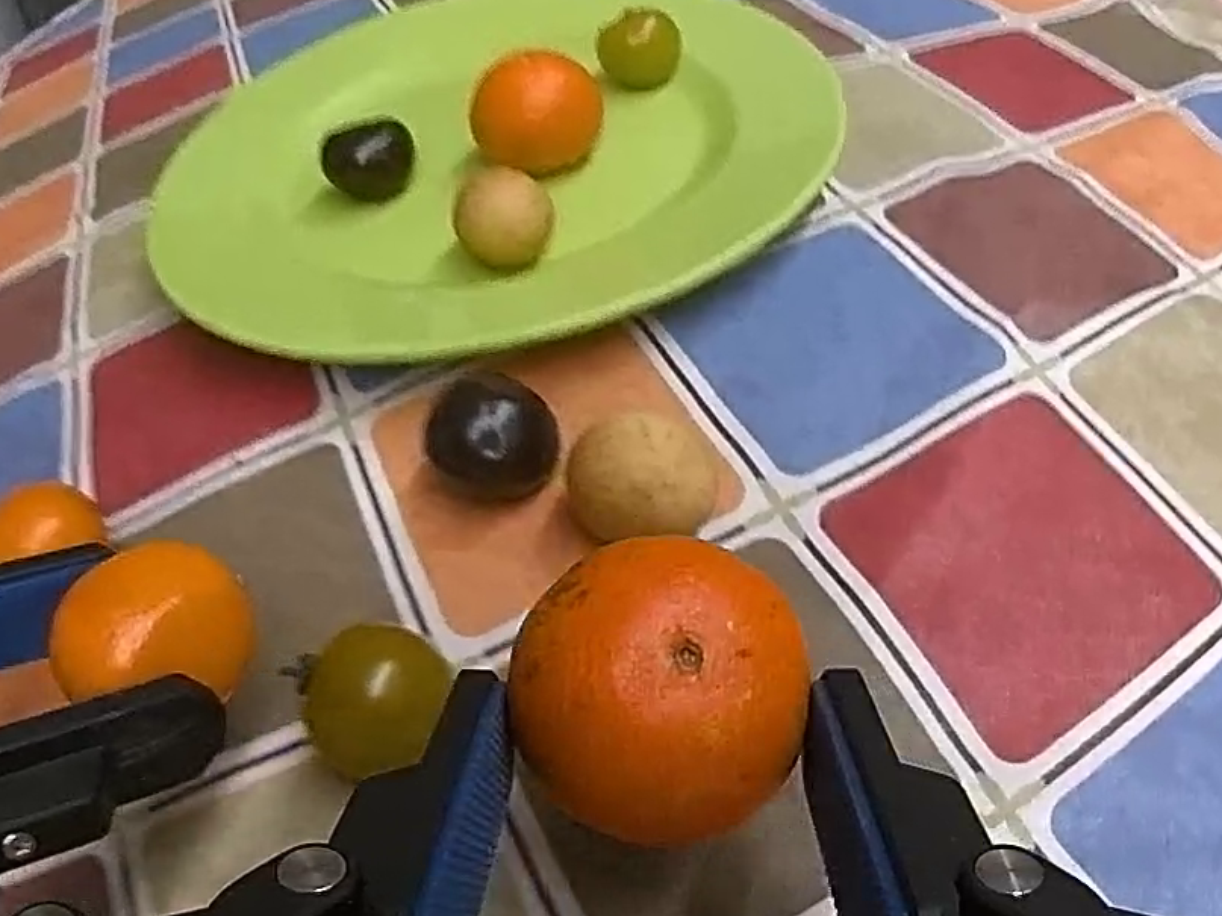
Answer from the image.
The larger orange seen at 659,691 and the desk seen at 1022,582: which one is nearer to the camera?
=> The larger orange
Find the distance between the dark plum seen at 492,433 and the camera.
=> Around 18.7 cm
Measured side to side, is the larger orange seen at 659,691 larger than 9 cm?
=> No
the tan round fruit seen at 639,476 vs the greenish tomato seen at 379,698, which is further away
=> The tan round fruit
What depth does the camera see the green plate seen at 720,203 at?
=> Around 24.0 cm
